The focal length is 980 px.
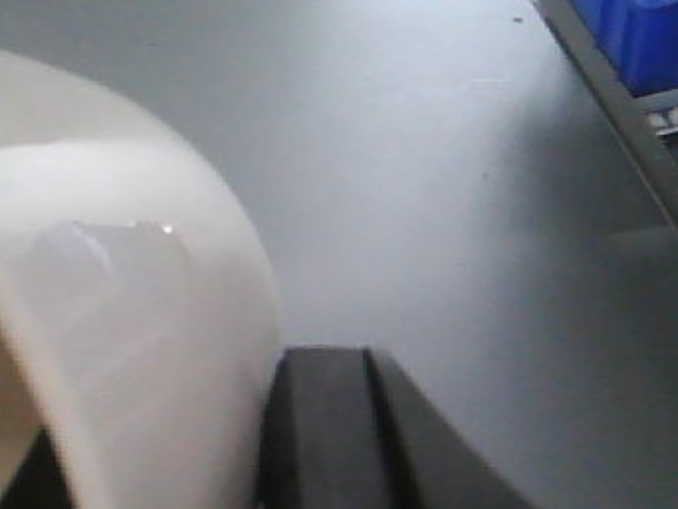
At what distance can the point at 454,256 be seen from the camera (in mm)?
1395

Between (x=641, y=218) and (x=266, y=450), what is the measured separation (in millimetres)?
1406

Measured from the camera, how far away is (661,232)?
1.431 meters

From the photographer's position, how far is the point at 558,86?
5.314 feet

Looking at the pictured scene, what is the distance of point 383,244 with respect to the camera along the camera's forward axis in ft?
4.594

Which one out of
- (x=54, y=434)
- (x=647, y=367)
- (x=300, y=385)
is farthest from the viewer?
(x=647, y=367)

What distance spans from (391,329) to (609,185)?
414 mm

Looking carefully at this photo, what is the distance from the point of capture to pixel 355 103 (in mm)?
1571

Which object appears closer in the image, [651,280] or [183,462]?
[183,462]

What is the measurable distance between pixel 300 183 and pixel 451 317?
305 millimetres

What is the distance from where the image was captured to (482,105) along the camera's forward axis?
5.194ft

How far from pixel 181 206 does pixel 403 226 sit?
131.9 cm

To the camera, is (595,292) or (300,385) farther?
(595,292)

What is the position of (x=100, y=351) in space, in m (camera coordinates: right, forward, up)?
(-0.020, 0.081, -0.008)

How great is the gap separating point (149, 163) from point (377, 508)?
1.73 inches

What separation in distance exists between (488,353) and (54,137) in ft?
4.036

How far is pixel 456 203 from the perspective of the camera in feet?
4.779

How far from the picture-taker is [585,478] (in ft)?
3.953

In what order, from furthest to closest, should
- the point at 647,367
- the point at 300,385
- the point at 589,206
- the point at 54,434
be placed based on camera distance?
the point at 589,206 > the point at 647,367 > the point at 300,385 > the point at 54,434

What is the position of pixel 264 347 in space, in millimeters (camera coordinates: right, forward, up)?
(-8, 114, -11)

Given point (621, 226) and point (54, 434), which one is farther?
point (621, 226)

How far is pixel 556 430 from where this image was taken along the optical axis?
123.8cm

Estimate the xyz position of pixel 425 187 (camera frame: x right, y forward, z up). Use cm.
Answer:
(12.6, 147.1, 10.0)
